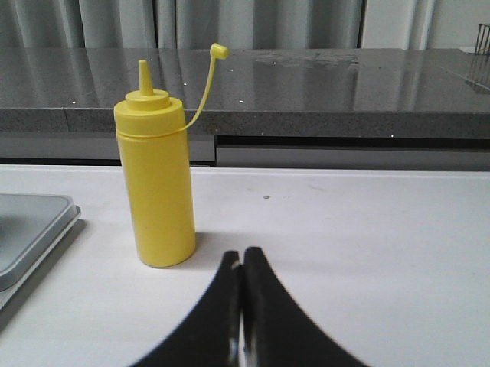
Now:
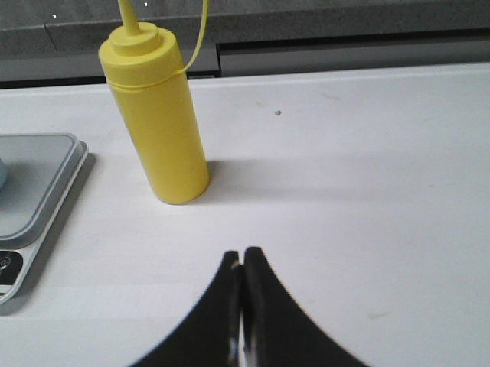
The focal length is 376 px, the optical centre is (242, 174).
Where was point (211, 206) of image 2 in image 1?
[195, 271]
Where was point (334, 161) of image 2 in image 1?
[319, 239]
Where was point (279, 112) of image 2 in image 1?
[268, 197]
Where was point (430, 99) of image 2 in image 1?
[408, 195]
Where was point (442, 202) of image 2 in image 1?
[424, 280]
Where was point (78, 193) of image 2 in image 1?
[62, 252]
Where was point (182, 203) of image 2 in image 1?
[165, 267]
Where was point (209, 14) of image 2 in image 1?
[211, 110]
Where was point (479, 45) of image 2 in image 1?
[448, 155]
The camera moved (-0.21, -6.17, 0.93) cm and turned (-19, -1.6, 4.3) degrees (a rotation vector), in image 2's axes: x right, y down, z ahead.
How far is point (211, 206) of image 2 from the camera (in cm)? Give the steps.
Same point in image 1: (195, 271)
Lens distortion: small
Without the rotation = (195, 271) rotated by (19, 1.6, -4.3) degrees = (209, 147)
Shift in y = 147 - 206 = -59 px
Pixels from centre = 147 - 174 = -27 px
Depth = (focal length × move down - pixels from centre × move ahead) / shift = (376 × (-6.17) - (-27) × 0.93) / (-59) = (-2319.92 - (-25.11)) / (-59) = -2294.81 / (-59) = 38.9 cm
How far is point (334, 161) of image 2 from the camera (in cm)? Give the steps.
Same point in image 1: (319, 239)
Lens distortion: small
Without the rotation = (319, 239) rotated by (19, 1.6, -4.3) degrees = (330, 107)
Shift in y = 107 - 161 = -54 px
Pixels from centre = 107 - 174 = -67 px
Depth = (focal length × move down - pixels from centre × move ahead) / shift = (376 × (-6.17) - (-67) × 0.93) / (-54) = (-2319.92 - (-62.31)) / (-54) = -2257.61 / (-54) = 41.8 cm
